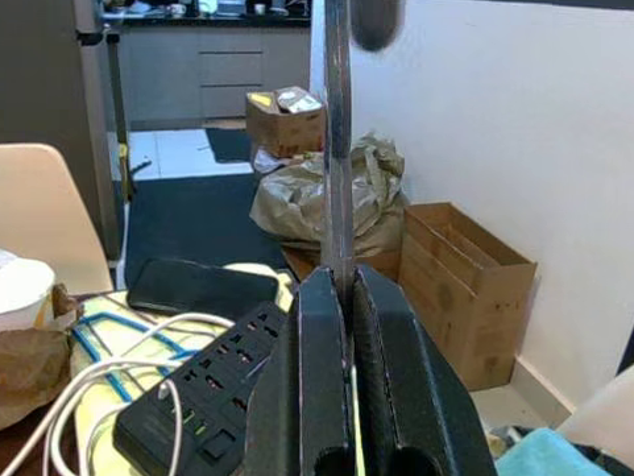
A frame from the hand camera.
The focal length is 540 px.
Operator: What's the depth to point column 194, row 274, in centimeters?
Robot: 64.6 cm
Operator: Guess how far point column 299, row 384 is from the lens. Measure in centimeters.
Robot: 7.4 cm
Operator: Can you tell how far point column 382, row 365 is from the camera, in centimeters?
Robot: 7.8 cm
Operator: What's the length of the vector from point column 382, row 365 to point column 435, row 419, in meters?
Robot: 0.011 m
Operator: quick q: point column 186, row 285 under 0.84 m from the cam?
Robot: Yep
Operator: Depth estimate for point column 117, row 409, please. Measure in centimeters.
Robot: 45.7 cm
